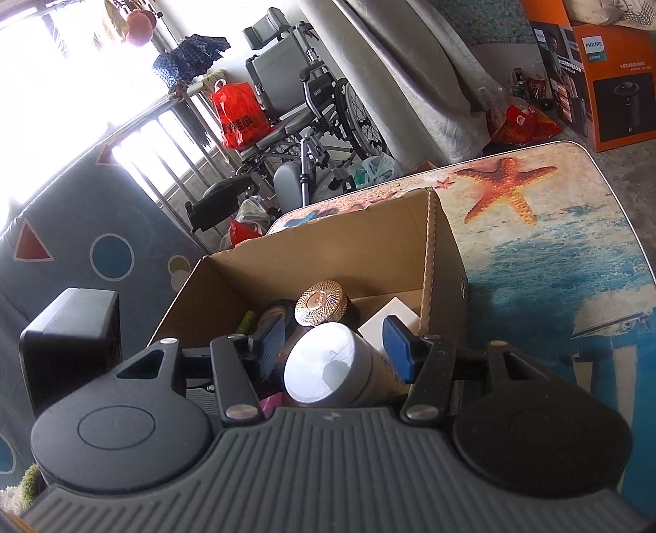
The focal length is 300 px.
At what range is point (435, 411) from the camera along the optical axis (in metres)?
0.055

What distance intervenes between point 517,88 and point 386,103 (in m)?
0.896

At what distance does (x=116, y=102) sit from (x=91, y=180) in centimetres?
72.2

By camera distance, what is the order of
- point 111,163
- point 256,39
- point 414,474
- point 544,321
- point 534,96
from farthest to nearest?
point 256,39 > point 534,96 > point 111,163 > point 544,321 > point 414,474

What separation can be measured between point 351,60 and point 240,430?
124.9cm

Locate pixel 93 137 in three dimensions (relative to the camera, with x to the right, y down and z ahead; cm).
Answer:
(-137.1, -64.3, 127.0)

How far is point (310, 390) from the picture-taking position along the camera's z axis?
14.2 cm

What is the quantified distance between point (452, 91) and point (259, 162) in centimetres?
101.4

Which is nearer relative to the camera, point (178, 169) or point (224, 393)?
point (224, 393)

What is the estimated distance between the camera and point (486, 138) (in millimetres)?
1161

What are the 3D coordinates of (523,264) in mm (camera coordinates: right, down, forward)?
(189, 15, 262)

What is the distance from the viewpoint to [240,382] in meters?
0.068

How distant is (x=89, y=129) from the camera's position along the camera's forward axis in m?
1.249

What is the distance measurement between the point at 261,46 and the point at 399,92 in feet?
3.362

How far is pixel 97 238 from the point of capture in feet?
3.494

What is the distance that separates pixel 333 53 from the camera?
3.397ft

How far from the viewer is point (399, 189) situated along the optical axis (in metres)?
0.479

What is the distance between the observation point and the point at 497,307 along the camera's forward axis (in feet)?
0.814

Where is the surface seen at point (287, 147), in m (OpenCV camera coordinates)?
(-0.258, -0.582, 1.670)

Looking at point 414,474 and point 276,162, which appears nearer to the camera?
point 414,474

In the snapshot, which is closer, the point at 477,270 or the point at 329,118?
the point at 477,270

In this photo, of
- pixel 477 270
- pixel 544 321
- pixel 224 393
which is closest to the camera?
pixel 224 393

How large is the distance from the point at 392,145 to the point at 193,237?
1.122 m
